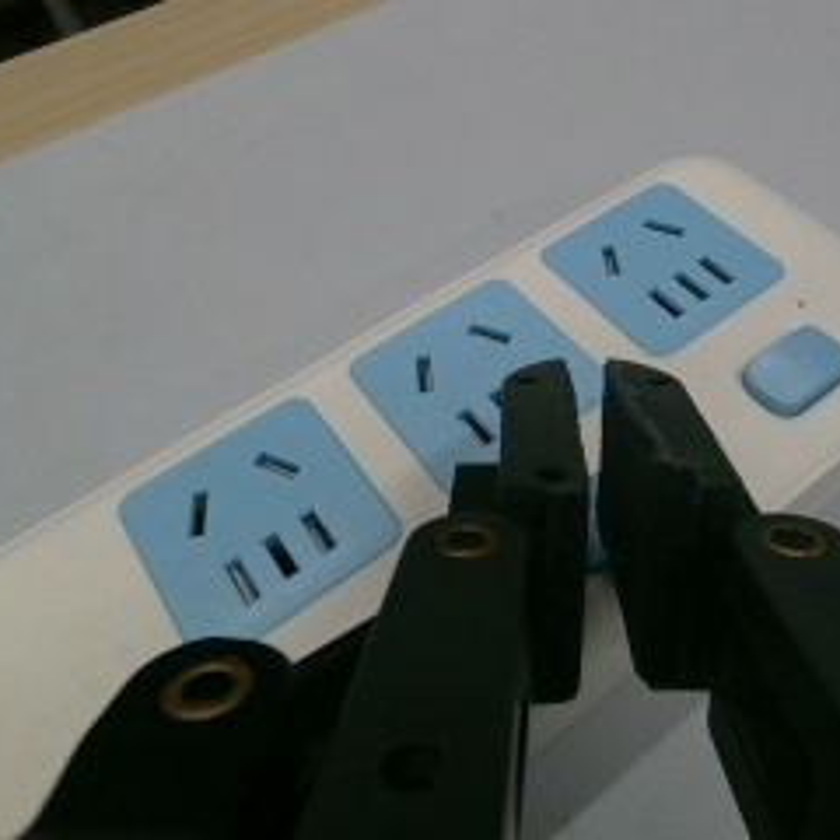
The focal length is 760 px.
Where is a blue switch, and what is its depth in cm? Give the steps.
Pixel: (799, 369)
Edges: (775, 340), (818, 400)
Span in pixels = √((818 - 775)² + (400 - 340)²) = 74 px
True span ≈ 1.3 cm
Depth = focal length · true span / span in pixels = 760 · 1.3 / 74 = 13.4 cm
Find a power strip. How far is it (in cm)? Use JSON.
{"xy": [369, 351], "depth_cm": 13.2}
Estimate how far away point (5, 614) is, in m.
0.109
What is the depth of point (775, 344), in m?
0.128
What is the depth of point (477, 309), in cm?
13.6
